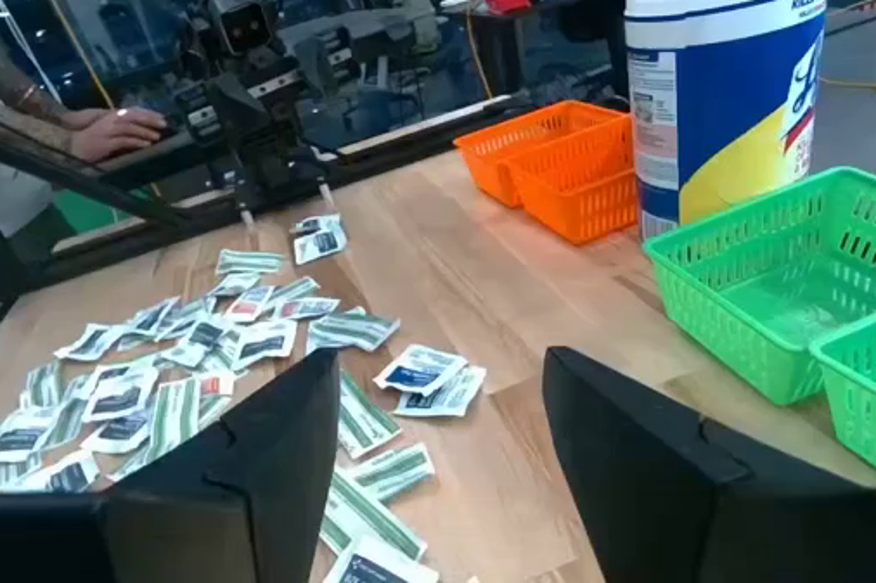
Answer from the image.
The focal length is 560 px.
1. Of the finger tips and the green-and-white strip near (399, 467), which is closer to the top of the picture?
the finger tips
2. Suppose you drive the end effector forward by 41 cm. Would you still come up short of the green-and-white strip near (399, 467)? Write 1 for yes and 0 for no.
0
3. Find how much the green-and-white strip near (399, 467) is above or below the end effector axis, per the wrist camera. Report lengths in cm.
down by 16.5 cm
